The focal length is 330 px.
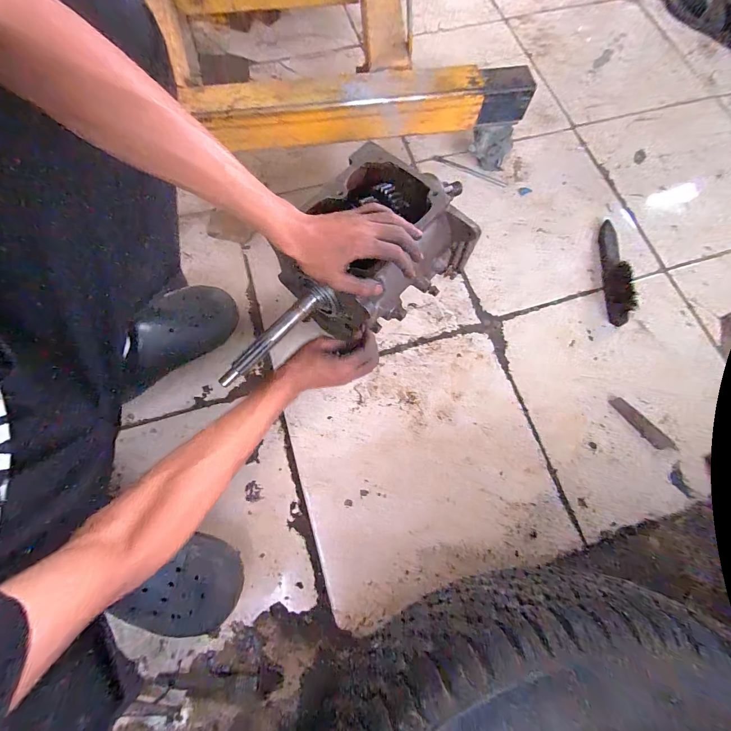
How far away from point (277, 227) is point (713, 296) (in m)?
0.826

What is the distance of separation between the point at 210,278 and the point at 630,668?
0.770 meters

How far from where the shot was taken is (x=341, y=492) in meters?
0.528

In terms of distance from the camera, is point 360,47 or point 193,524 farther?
point 360,47

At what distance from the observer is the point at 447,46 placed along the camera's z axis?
2.915 ft

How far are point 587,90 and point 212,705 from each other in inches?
55.11

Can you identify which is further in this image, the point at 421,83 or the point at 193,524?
the point at 421,83

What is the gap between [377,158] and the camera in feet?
1.490

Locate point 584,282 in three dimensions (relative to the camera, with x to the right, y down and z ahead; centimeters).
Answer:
(43.6, -16.5, 65.8)

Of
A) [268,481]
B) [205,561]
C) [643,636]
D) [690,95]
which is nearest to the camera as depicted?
[643,636]

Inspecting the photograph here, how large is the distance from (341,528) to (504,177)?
2.553 ft

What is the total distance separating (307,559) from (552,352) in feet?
1.805

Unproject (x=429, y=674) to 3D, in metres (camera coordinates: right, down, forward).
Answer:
(0.060, 0.291, 0.311)

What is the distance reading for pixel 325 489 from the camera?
530 mm

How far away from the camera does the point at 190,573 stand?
431mm

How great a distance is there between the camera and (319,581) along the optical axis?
494 millimetres

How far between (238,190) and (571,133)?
83.8cm

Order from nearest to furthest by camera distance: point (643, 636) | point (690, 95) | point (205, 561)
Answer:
point (643, 636) < point (205, 561) < point (690, 95)

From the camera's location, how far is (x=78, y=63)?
0.228m

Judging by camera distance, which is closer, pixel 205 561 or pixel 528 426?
pixel 205 561

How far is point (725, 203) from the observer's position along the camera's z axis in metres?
0.728

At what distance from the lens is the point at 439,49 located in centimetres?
89.4

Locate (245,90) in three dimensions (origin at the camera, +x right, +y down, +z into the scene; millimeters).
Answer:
(-198, -452, 542)
